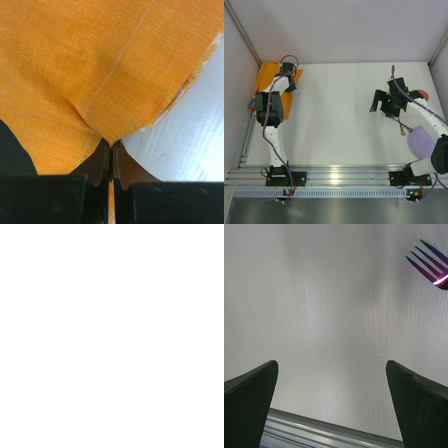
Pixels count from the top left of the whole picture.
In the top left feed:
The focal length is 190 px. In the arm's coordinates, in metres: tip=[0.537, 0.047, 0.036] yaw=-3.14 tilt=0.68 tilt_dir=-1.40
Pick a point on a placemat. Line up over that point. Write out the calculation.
Placemat: at (73, 58)
Spot straight below the gripper: (112, 141)
Offset right in the picture ~ -0.027 m
Offset up in the picture ~ 0.062 m
Picture right, in the arm's axes = (cos(yaw), sin(yaw)) = (cos(-3.14), sin(-3.14)) = (-1.000, -0.002)
Picture up, in the arm's axes = (-sin(yaw), cos(yaw)) = (0.002, -1.000)
Move = offset right * picture right + offset up * picture up = -0.027 * (-1.000, -0.002) + 0.062 * (0.002, -1.000) = (0.027, -0.062) m
New position = tip + move = (0.537, 0.047) + (0.027, -0.062) = (0.564, -0.015) m
Length of the move = sqrt(0.027**2 + (-0.062)**2) = 0.068 m
Lined up already (within 0.02 m)? 0.068 >= 0.02, so no
